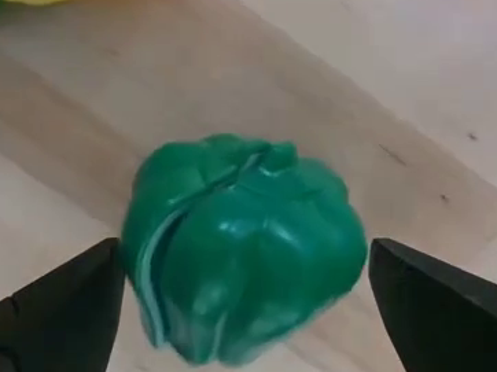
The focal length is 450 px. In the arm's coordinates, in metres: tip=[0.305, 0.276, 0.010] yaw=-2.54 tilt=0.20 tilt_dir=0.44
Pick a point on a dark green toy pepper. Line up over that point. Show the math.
Dark green toy pepper: pixel (242, 256)
Going straight down, the gripper lands at: (259, 258)
Gap right in the picture ~ -0.001 m
Gap up in the picture ~ 0.011 m
Picture right, in the arm's axes = (cos(yaw), sin(yaw)) = (cos(-2.54), sin(-2.54)) = (-0.824, -0.566)
Picture up, in the arm's axes = (-sin(yaw), cos(yaw)) = (0.566, -0.824)
Move = gap right * picture right + gap up * picture up = -0.001 * (-0.824, -0.566) + 0.011 * (0.566, -0.824) = (0.007, -0.008) m
New position = tip + move = (0.305, 0.276) + (0.007, -0.008) = (0.312, 0.268) m
Length of the move = sqrt(0.007**2 + (-0.008)**2) = 0.011 m
Lined up before moving (within 0.02 m)? 0.011 < 0.02, so yes
